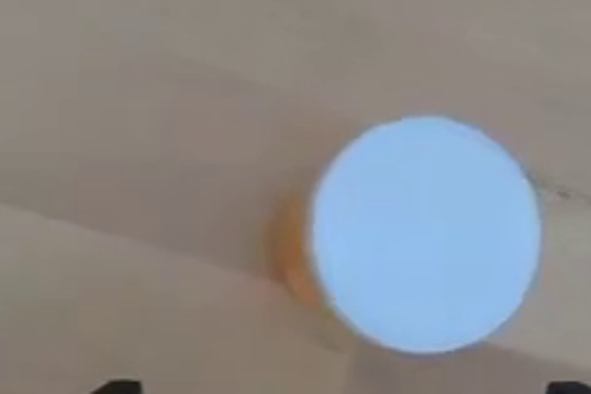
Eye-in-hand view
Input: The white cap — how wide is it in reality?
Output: 45 mm
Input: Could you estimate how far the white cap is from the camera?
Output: 153 mm
